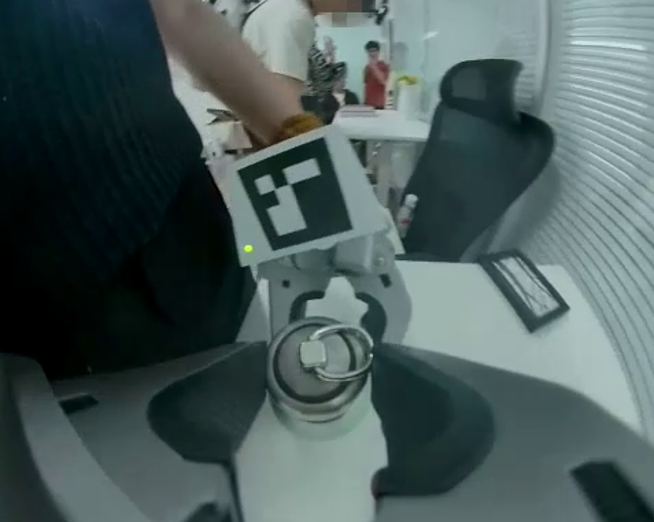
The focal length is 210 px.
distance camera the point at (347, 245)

Close to 4.6 inches.

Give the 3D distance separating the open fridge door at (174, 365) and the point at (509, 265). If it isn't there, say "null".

null

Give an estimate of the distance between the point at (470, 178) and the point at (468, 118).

Close to 7.7 inches.

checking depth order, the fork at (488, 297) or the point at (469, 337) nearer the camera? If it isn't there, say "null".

null

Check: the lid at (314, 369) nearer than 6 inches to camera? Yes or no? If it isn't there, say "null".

yes

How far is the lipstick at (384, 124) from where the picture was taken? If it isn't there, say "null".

null

